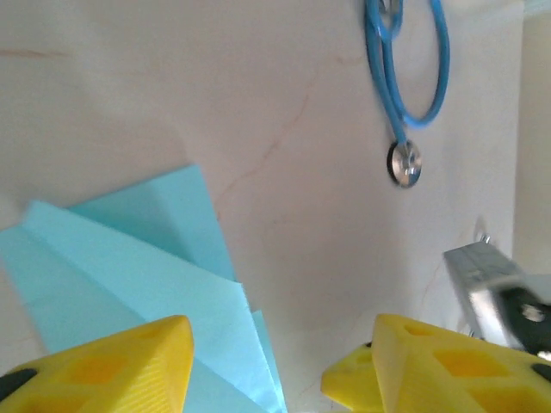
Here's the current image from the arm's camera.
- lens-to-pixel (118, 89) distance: 0.162 metres.
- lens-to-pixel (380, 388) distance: 0.088 metres.
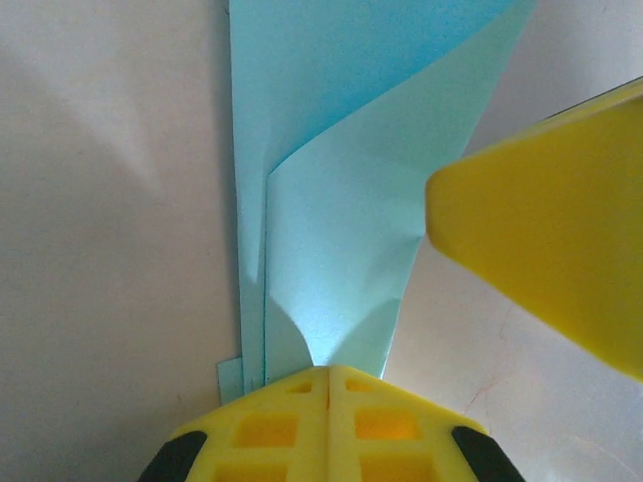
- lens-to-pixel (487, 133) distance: 0.127 metres.
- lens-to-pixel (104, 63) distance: 0.067 metres.
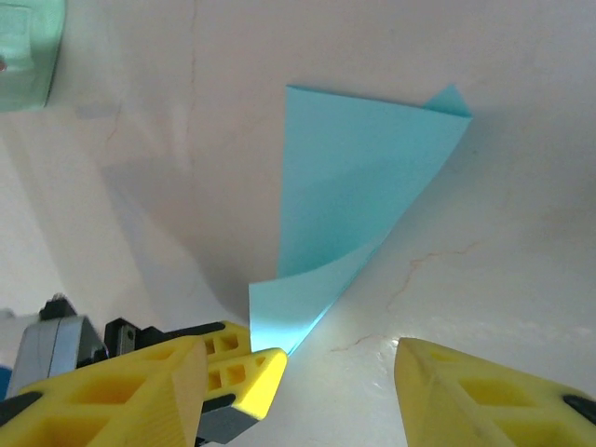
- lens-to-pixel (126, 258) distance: 0.418 metres.
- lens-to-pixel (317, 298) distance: 0.186 metres.
